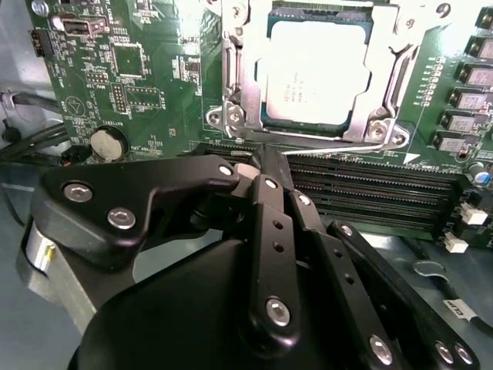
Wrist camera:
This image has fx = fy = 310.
[request] The cpu at 315,71 less wide than 0.09 m? Answer yes or no.
[reply] yes
[request] What's the depth to the motherboard at 155,77?
[reply] 0.158 m
[request] Please compute the straight-line distance between the cpu at 315,71 and the motherboard at 155,77.
[reply] 0.082 m
